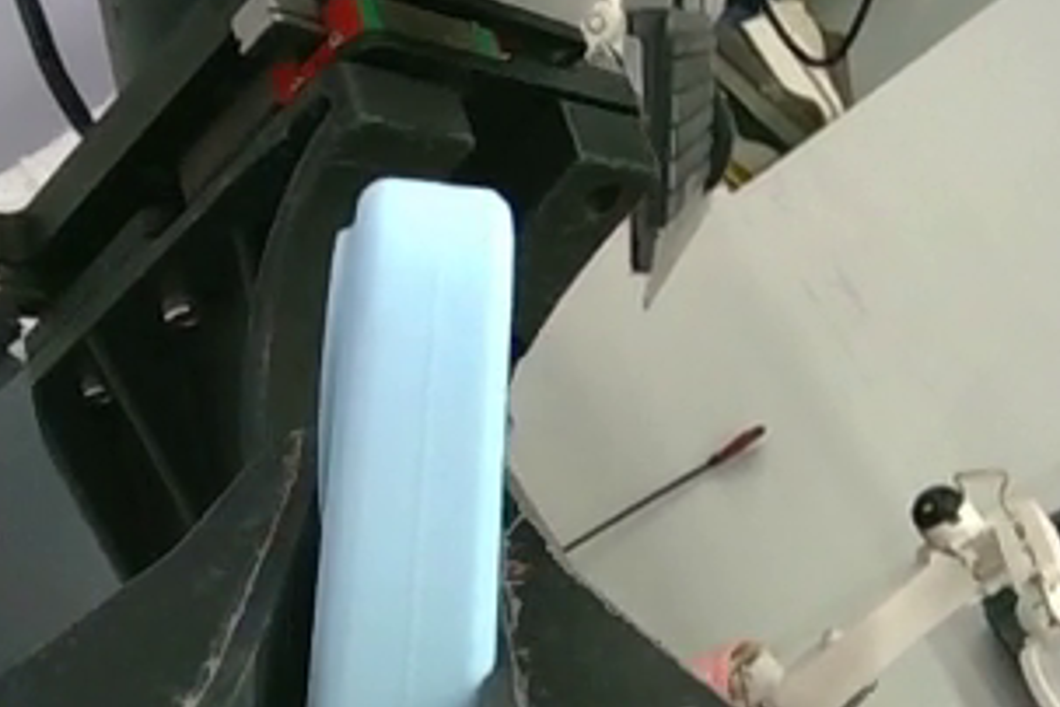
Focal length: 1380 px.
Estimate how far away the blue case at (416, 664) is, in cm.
9.3
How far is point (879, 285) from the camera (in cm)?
249.5
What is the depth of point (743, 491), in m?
2.50
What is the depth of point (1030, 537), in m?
1.01
